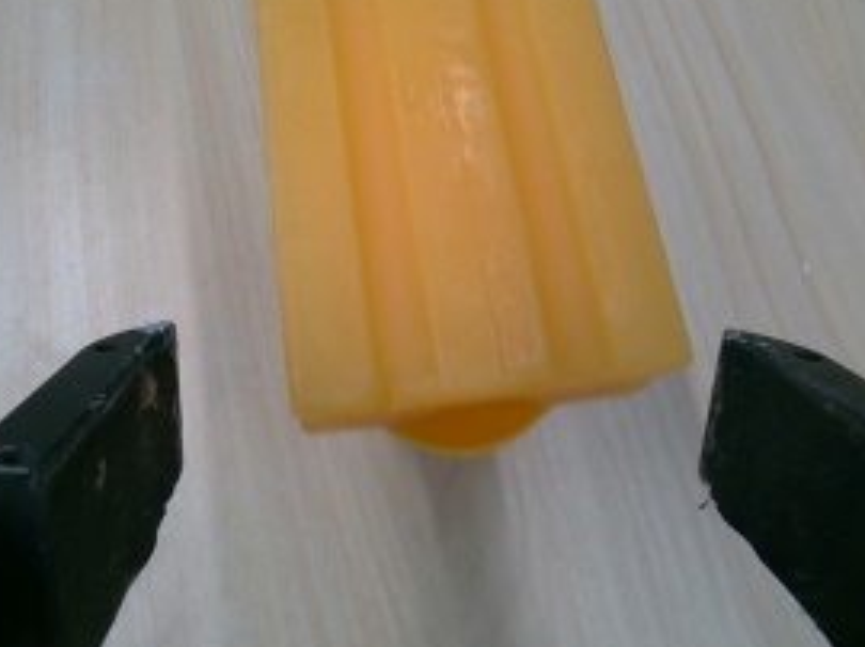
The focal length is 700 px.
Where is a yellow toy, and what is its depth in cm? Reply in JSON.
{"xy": [462, 168], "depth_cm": 13.0}
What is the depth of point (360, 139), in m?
0.132
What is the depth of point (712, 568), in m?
0.191
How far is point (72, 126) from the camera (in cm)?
23.1
